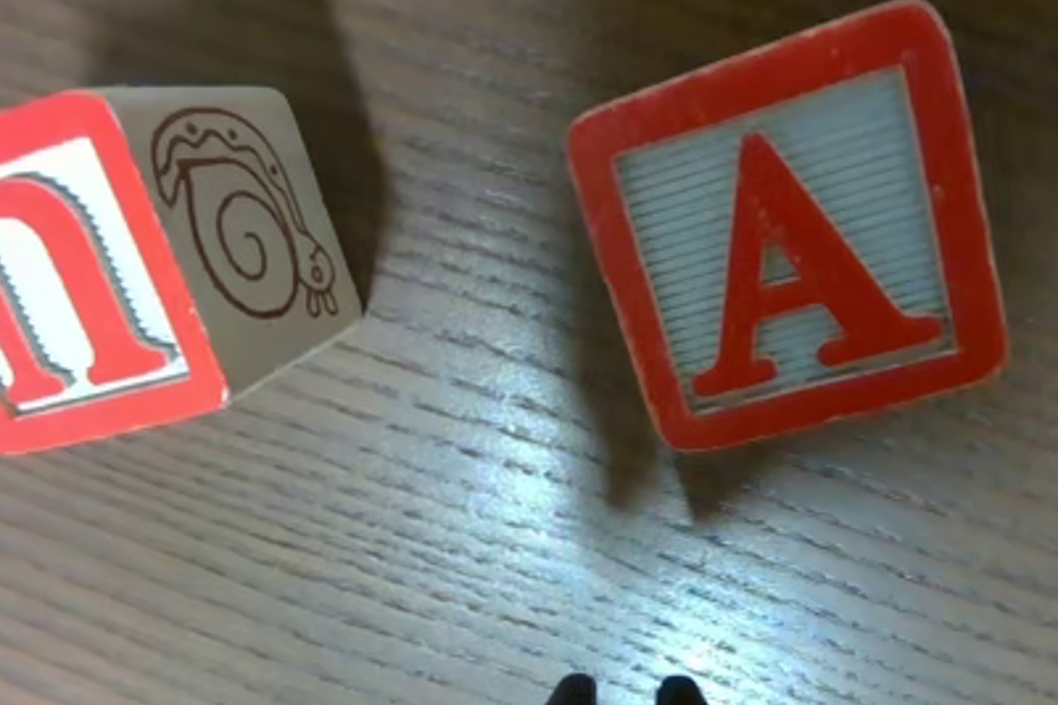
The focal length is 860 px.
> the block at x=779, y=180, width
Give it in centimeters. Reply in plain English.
The real-world width of the block at x=779, y=180 is close to 2.9 cm.
